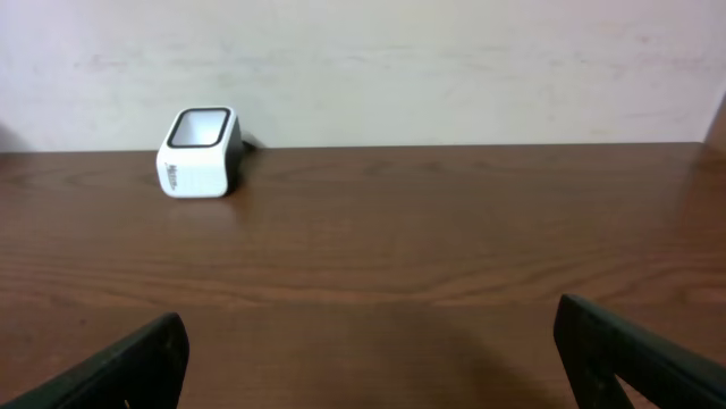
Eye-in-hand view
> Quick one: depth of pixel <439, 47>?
52.3 centimetres
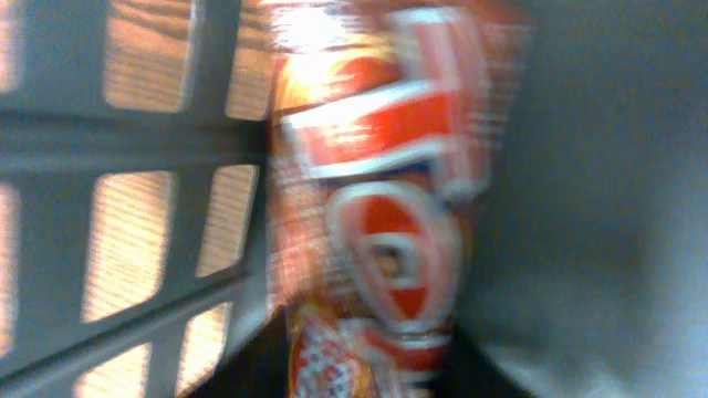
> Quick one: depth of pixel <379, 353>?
6.5 centimetres
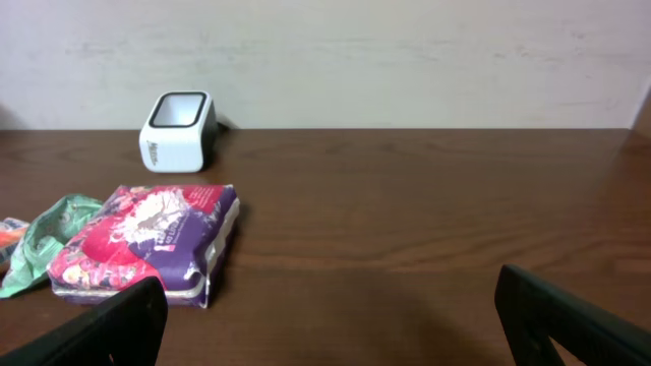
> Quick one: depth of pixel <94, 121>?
59.7 centimetres
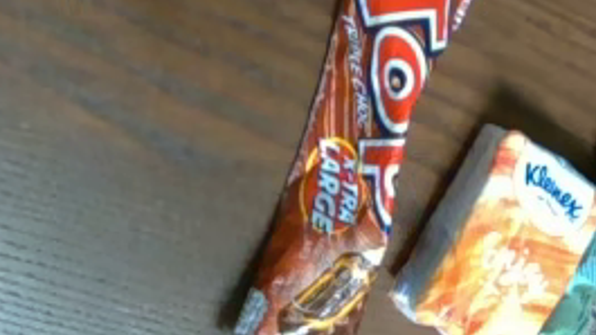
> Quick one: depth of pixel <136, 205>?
24.8 centimetres
